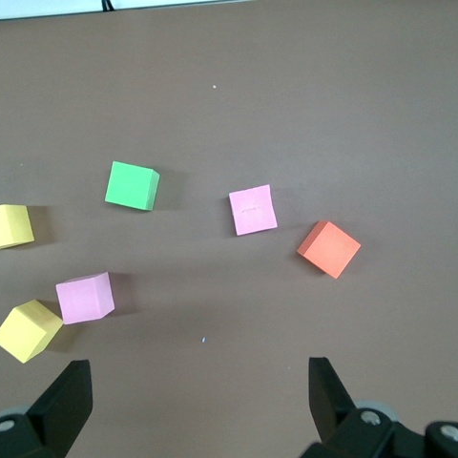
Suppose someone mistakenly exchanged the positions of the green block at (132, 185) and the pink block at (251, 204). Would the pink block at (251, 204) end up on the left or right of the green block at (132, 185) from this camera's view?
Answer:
left
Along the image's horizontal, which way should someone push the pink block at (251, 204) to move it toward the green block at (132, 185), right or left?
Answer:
left
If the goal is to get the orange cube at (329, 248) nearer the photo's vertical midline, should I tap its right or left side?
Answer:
right
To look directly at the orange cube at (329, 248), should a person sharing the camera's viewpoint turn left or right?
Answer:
right
